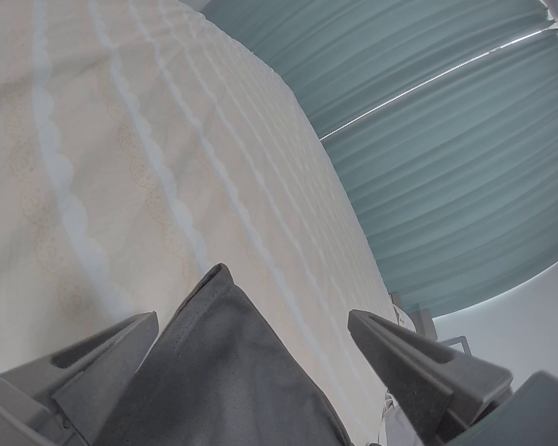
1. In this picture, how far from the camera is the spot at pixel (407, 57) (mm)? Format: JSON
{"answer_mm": 975}
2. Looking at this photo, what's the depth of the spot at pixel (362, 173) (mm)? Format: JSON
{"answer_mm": 1364}
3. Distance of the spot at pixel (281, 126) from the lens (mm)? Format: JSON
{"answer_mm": 510}
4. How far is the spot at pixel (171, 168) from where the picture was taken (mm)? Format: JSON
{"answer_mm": 159}
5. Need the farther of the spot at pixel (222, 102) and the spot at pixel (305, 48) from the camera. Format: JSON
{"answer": "spot at pixel (305, 48)"}
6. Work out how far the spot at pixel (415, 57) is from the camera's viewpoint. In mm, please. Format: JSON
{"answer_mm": 958}
